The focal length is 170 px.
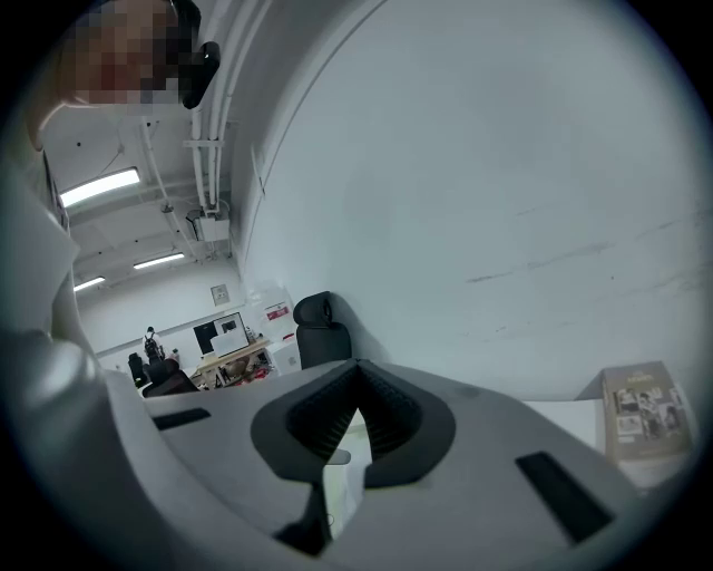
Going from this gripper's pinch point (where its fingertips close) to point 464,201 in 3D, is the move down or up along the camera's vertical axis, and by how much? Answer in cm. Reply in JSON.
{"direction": "up", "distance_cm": 23.9}

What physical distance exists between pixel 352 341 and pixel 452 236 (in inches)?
25.68

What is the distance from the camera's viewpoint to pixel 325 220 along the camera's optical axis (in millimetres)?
728

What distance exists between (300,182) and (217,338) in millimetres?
2338

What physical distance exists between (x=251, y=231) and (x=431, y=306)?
93.47 inches

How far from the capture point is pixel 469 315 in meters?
0.384

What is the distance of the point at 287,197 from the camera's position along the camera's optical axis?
96.3 cm

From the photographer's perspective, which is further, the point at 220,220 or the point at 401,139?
the point at 220,220

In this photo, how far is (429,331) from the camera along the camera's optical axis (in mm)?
485

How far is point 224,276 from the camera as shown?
4859 mm

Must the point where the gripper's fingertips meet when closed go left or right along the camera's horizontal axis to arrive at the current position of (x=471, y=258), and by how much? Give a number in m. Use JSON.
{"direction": "right", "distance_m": 0.275}

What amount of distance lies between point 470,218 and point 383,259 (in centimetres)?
28.9

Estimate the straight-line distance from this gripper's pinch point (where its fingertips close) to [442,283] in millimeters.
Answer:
396

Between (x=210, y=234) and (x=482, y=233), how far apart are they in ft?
13.764

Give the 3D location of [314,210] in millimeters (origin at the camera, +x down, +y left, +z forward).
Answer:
(-348, 213, 773)

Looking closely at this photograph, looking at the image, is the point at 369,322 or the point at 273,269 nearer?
the point at 369,322

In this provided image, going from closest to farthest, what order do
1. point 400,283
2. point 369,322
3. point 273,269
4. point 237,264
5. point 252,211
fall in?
1. point 400,283
2. point 369,322
3. point 273,269
4. point 252,211
5. point 237,264

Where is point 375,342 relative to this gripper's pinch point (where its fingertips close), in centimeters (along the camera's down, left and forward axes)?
(20.5, -8.1, 57.7)

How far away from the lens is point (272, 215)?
123.7 centimetres

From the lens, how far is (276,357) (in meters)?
1.189

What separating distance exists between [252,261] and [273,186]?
1.696m

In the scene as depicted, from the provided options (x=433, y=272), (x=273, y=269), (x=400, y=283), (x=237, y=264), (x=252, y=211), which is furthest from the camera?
(x=237, y=264)

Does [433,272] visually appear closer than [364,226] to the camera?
Yes

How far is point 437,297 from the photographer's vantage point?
0.443 m

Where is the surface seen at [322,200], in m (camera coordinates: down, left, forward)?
(-0.367, 0.162, 0.709)

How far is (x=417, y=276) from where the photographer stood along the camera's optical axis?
47.6cm

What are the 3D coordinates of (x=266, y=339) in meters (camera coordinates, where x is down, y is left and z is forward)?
(0.869, 1.374, 2.279)
